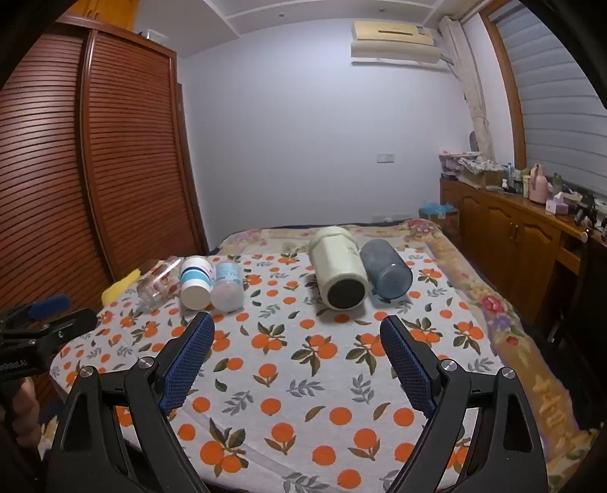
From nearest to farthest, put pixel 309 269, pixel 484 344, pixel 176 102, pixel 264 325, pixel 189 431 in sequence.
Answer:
1. pixel 189 431
2. pixel 484 344
3. pixel 264 325
4. pixel 309 269
5. pixel 176 102

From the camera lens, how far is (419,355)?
0.246 feet

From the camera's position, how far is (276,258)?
0.533m

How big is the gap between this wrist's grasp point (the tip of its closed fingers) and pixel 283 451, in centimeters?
14.2

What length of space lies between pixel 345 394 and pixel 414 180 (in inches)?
89.98

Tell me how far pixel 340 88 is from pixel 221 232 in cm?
200.5

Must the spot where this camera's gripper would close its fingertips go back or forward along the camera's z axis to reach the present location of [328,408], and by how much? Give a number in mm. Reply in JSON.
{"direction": "forward", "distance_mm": 62}

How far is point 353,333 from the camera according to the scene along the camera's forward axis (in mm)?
287

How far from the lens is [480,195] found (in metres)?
1.311

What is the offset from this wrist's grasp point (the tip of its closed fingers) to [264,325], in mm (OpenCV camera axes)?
(-46, 69, 196)

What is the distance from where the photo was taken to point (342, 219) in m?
2.340

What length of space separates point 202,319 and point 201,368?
8.02 inches

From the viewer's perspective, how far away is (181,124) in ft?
4.100

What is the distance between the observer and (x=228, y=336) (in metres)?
0.307

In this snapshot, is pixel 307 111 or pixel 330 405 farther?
pixel 307 111

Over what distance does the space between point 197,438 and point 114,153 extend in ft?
3.619

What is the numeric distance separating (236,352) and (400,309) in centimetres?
23.9

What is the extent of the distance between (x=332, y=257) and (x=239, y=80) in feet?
7.782

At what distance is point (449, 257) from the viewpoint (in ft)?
3.131

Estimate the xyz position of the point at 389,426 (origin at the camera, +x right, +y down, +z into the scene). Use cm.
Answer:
(8.7, 16.1, 16.0)

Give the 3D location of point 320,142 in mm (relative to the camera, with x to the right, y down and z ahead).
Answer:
(237, -1040, 2048)

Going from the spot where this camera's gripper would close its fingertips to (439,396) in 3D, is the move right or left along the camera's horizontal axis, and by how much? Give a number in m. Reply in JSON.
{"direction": "right", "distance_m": 0.047}

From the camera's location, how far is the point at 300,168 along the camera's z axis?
218.9cm

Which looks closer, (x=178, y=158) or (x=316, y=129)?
(x=178, y=158)

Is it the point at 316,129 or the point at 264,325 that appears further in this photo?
the point at 316,129

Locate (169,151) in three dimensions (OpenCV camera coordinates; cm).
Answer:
(-75.8, -60.4, 116.9)

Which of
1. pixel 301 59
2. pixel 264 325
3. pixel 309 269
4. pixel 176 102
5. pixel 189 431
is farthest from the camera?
pixel 301 59
